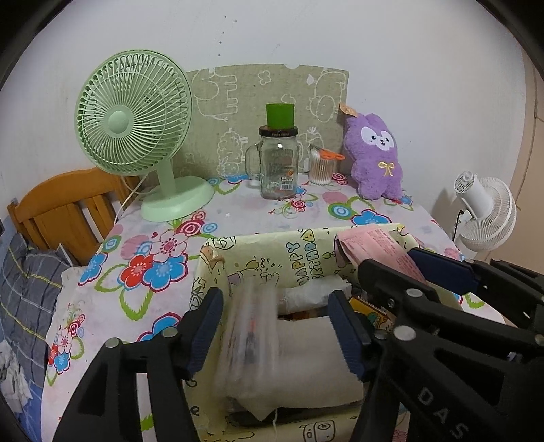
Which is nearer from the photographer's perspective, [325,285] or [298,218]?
[325,285]

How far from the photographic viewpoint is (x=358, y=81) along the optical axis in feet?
1.230

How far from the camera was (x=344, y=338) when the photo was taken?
0.250 feet

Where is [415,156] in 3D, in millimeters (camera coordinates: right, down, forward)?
(442, -253, 506)

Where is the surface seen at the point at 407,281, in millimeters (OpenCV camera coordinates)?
(62, 20, 82)

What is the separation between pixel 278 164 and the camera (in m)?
0.371

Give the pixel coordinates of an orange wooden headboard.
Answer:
(65,207)

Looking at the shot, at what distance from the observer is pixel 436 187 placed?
580 mm

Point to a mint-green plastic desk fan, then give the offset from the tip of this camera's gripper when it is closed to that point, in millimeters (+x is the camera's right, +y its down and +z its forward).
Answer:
[136,129], offset (-196, -189, 90)

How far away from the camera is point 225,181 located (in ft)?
1.603

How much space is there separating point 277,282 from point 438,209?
808 millimetres

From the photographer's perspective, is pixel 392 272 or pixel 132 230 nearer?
pixel 392 272

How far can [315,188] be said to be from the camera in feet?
1.492

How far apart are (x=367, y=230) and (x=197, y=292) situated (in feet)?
0.407

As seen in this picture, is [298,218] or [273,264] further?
[298,218]

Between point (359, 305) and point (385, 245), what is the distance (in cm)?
5.8

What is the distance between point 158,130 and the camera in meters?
0.238

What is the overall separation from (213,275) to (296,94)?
44.6cm

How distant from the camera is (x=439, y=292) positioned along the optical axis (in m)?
0.114
